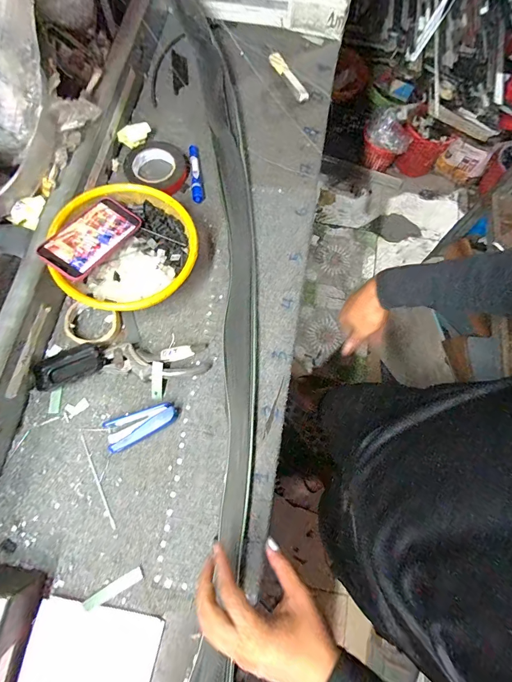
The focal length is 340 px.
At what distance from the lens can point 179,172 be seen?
2.279 ft

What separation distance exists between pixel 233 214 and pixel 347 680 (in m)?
0.67

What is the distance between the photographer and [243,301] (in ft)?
2.03

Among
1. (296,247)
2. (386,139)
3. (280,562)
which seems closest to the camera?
(280,562)

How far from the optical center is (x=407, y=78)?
1.65 meters

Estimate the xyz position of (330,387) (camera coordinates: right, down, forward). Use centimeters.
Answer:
(32.4, 20.2, 148.5)

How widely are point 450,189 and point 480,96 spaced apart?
1.365 feet

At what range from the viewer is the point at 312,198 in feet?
2.27

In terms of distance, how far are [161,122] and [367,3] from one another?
132.5 centimetres

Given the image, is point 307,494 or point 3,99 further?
point 307,494

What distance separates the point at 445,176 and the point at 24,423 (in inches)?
84.69

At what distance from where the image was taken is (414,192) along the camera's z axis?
183.9cm

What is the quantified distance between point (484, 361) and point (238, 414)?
0.64 metres

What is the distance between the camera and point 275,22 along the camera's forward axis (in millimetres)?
802

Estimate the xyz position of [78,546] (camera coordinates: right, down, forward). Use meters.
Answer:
(-0.260, 0.302, 0.500)

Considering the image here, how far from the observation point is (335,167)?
1.79 m

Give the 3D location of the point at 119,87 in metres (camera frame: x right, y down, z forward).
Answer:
(-0.272, -0.505, 0.678)

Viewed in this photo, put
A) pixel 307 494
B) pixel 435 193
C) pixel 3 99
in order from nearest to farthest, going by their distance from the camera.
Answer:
pixel 3 99, pixel 307 494, pixel 435 193

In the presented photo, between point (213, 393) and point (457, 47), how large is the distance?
1950 mm

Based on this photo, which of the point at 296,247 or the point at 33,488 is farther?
the point at 296,247

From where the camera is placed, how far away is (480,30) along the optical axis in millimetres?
1480

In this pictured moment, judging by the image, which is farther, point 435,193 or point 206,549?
point 435,193

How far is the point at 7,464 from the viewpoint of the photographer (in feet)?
1.74
